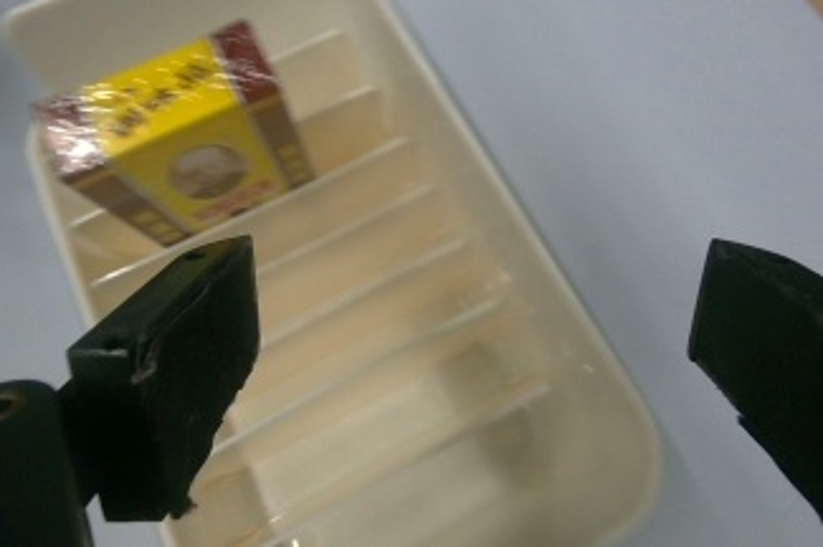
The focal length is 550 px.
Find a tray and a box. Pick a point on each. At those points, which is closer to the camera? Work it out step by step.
Tray: at (388, 358), depth ~ 22.4 cm
Box: at (175, 130), depth ~ 14.0 cm
Compare the depths: 14.0 < 22.4
Closer to the camera: box
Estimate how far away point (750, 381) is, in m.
0.080
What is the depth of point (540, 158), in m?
0.276
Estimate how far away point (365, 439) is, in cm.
22.7
